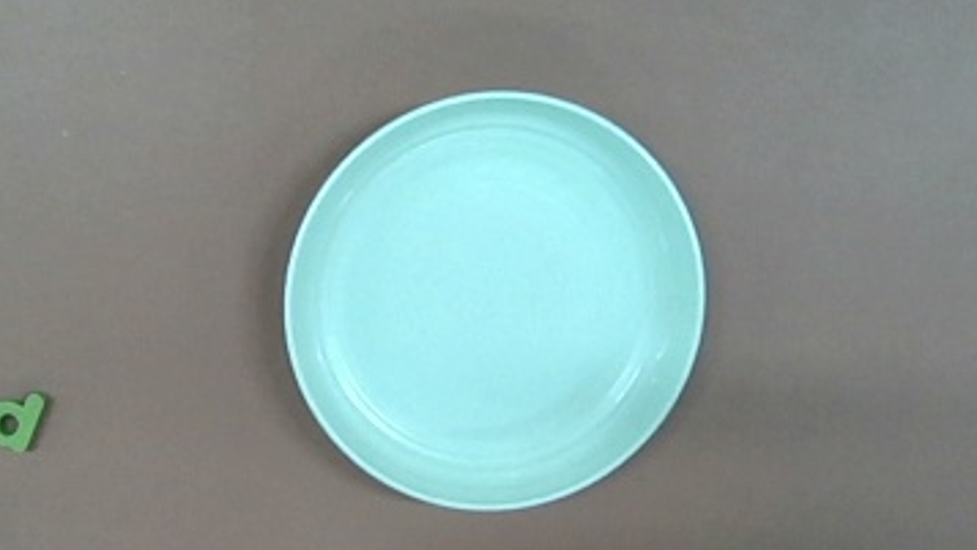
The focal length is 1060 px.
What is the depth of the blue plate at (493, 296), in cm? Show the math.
Actual size ≈ 19.8 cm
Edges: (285, 302), (704, 302)
Apparent size = 704 - 285 = 419 px
Depth = focal length · actual size / apparent size = 1060 · 19.8 / 419 = 50.1 cm
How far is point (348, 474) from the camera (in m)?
0.547
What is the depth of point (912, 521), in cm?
55.7
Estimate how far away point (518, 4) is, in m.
0.489
